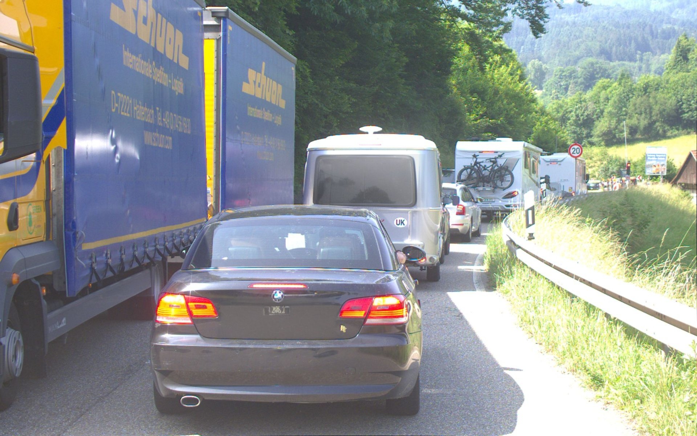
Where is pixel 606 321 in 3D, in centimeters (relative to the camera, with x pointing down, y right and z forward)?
(93, 226, 1082)

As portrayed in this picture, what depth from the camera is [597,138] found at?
49.4 meters

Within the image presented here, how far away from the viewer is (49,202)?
29.8 ft

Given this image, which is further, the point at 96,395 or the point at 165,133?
the point at 165,133

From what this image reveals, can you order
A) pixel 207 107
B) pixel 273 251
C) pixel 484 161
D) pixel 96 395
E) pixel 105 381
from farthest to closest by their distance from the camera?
pixel 484 161 → pixel 207 107 → pixel 105 381 → pixel 96 395 → pixel 273 251

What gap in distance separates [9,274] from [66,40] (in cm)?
224

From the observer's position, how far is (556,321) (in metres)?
12.1

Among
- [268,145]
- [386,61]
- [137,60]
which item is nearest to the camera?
[137,60]

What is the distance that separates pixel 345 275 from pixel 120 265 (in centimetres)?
364

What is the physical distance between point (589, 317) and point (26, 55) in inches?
223

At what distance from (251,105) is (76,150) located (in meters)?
9.46

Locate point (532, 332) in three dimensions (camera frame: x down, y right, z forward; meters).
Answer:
(1.22, 1.92, 12.88)

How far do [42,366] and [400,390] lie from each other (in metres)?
2.96

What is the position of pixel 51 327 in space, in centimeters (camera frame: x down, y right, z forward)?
(85, -221, 929)

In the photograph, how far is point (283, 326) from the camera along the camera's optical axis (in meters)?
7.36

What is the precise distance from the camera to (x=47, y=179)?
29.4 ft

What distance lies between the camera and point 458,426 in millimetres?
8004

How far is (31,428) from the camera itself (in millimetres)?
7811

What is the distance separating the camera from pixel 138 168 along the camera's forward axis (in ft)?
37.8

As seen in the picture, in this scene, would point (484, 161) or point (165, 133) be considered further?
point (484, 161)

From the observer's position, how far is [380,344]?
7339 millimetres

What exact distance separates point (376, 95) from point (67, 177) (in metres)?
42.8

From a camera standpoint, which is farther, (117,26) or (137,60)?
(137,60)
